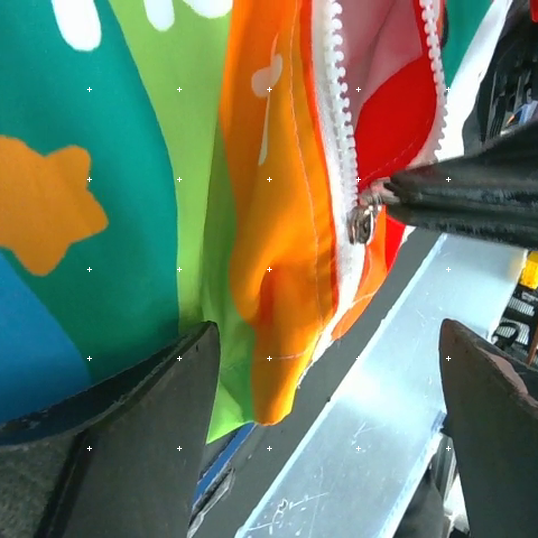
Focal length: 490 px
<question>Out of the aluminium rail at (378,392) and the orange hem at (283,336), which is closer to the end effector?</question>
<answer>It would be the orange hem.</answer>
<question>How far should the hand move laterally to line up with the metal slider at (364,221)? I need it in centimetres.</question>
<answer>Something like 1.1 cm to the right.</answer>
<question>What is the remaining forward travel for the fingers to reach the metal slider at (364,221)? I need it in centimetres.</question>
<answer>That'd be 2.1 cm.</answer>
